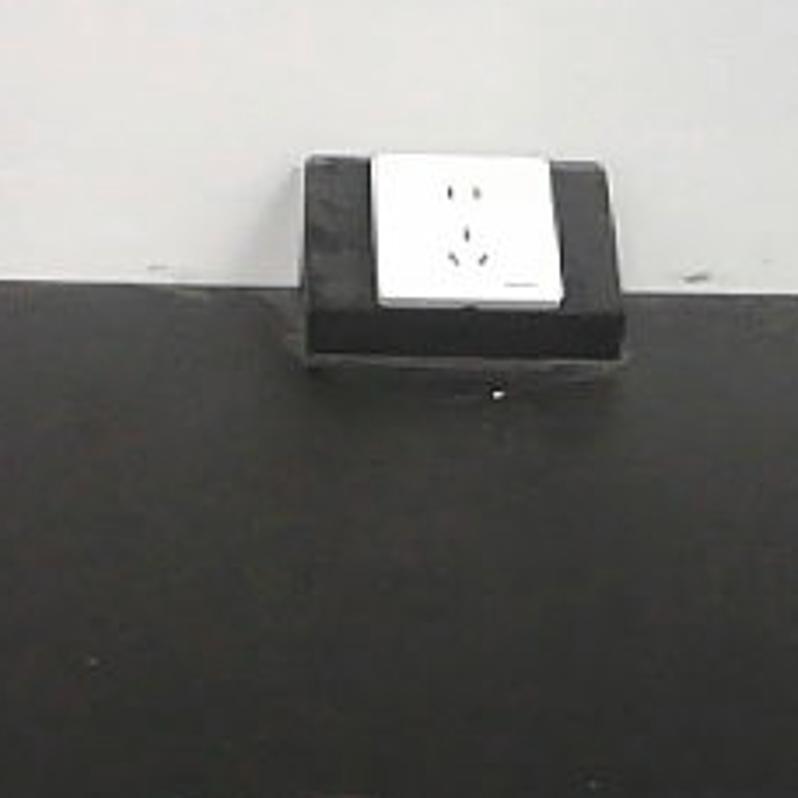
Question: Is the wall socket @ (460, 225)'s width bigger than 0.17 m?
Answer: No

